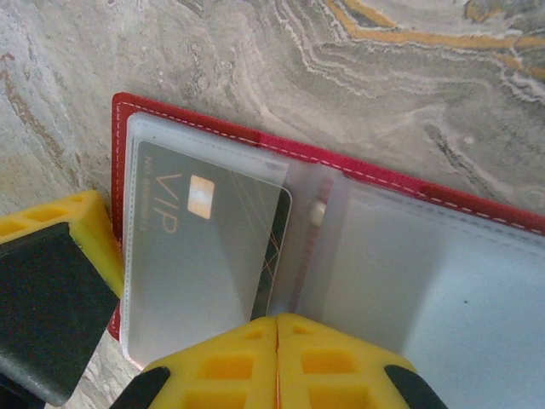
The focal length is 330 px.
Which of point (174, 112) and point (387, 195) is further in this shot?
point (174, 112)

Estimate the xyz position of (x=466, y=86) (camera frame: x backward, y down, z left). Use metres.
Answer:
(-0.069, -0.025, -0.040)

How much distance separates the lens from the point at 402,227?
3.07 inches

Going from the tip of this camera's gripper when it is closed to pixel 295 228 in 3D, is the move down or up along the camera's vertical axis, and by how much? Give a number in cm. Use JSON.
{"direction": "up", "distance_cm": 2.9}

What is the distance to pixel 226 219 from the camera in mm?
98

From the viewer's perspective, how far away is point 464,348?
77 mm

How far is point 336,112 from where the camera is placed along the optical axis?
0.272 ft

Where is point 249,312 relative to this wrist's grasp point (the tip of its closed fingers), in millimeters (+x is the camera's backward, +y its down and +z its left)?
(-9, -2, 9)

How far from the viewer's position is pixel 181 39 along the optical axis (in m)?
0.101

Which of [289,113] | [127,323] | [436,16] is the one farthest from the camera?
[127,323]

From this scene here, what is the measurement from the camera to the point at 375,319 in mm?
86

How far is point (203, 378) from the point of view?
6.4cm

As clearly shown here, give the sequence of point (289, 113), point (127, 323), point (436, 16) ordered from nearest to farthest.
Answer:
point (436, 16) → point (289, 113) → point (127, 323)

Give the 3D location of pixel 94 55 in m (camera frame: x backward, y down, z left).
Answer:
(-0.122, -0.055, 0.067)

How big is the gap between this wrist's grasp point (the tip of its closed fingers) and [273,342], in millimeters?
20

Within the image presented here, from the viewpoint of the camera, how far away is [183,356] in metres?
0.069

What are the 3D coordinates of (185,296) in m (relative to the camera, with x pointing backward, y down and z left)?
(-0.113, 0.031, 0.030)

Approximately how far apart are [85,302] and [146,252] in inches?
0.95

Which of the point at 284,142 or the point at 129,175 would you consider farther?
the point at 129,175

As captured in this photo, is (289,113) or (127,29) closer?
(289,113)

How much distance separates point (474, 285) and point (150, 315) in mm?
107

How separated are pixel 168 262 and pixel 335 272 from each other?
0.058m

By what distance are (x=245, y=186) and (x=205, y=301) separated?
0.043 m

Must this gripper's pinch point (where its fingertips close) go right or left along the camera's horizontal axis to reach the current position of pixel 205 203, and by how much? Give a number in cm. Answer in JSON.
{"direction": "left", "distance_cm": 2.2}

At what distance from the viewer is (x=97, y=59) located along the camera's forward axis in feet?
0.399

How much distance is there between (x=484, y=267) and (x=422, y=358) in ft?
0.093
